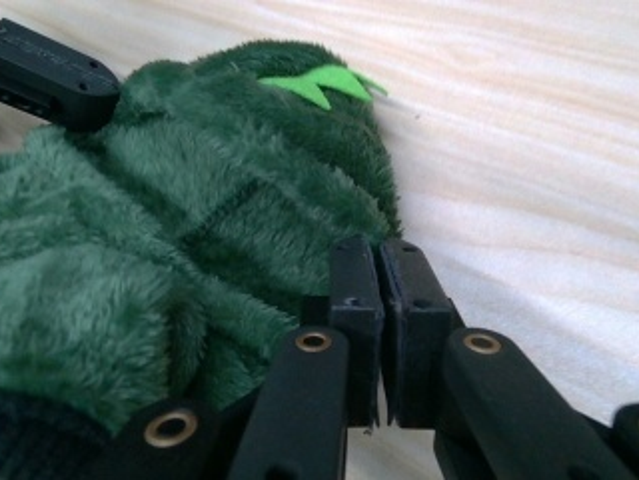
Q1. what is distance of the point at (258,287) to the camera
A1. 111 mm.

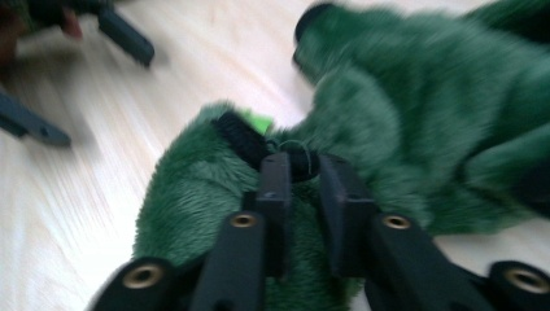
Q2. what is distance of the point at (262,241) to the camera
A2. 60 mm.

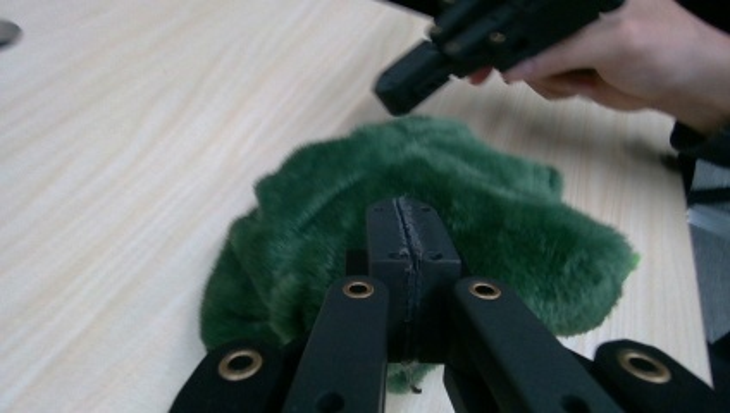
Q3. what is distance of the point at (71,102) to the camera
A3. 247 mm.

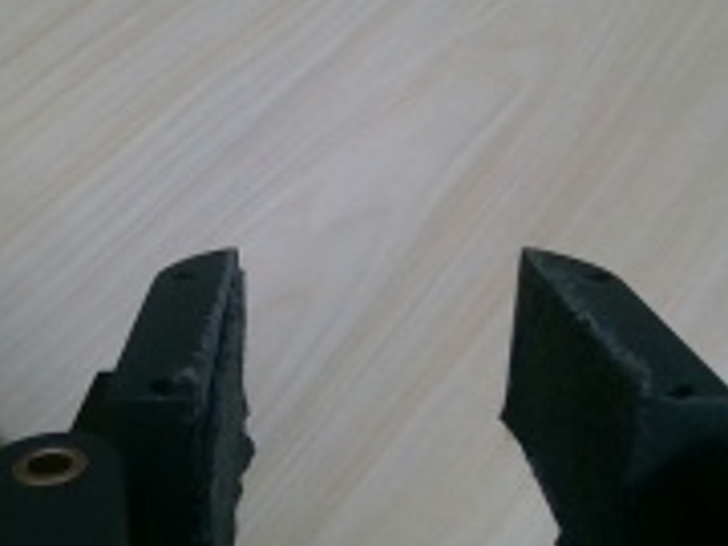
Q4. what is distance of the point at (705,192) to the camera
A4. 310 mm.

